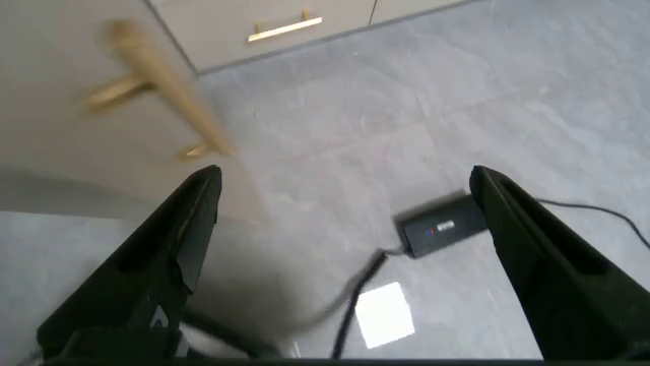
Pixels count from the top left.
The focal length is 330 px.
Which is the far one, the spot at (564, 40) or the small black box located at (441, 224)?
The spot at (564, 40).
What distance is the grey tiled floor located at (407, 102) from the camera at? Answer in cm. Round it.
Around 88 cm.
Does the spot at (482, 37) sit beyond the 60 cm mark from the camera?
Yes.
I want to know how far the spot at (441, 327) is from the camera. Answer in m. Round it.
Around 0.78 m.
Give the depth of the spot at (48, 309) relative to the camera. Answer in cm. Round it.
Around 75 cm.
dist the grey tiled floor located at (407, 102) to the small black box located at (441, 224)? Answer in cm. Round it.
Around 33 cm.
